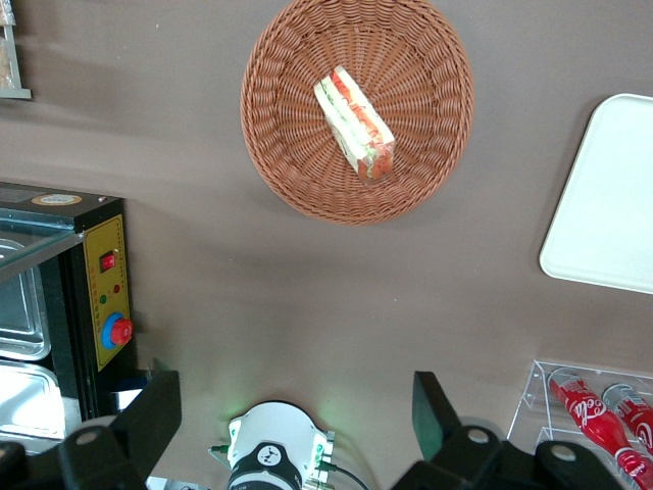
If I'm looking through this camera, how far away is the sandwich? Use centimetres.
46.1 cm
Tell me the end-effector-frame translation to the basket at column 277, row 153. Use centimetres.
left 5.8 cm; up 12.0 cm; forward 41.4 cm
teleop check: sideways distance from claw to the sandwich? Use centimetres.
right 4.3 cm
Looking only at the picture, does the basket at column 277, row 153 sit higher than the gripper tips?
yes
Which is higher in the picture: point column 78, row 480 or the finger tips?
the finger tips
